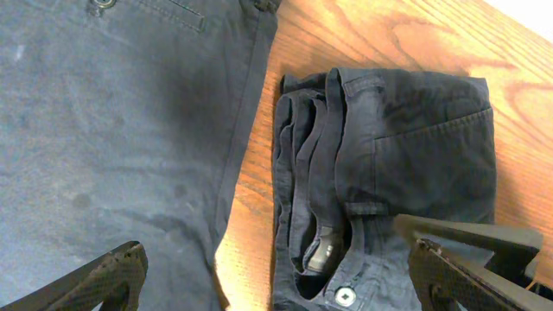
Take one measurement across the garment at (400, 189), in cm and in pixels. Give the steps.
Actual size ≈ 20.7 cm
Edge pixels: (274, 188), (495, 190)
Apparent size = √((495 - 274)² + (190 - 188)²) = 221 px
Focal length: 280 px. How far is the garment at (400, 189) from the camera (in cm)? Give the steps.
Distance = focal length · actual size / apparent size = 280 · 20.7 / 221 = 26.2 cm
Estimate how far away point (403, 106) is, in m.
0.256
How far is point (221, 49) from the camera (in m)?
0.236
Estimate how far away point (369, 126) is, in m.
0.251
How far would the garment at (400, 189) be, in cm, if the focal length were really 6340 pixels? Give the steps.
Distance = focal length · actual size / apparent size = 6340 · 20.7 / 221 = 593.8 cm
